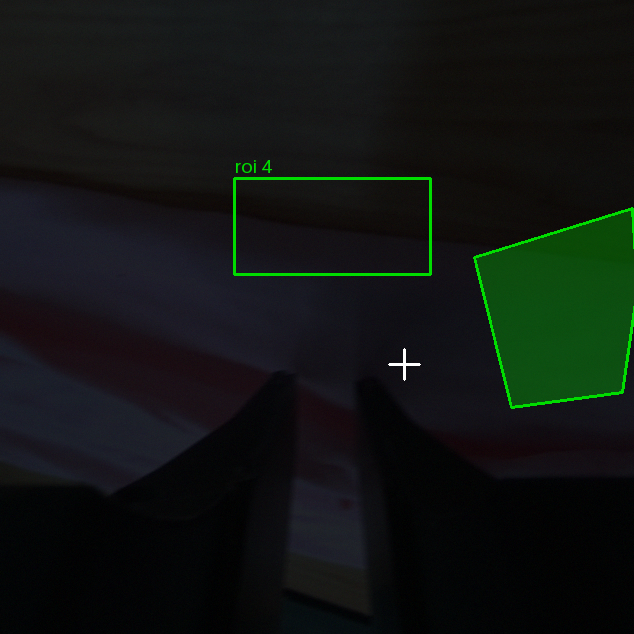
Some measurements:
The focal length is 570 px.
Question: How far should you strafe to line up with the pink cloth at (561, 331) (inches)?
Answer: right: 2.0

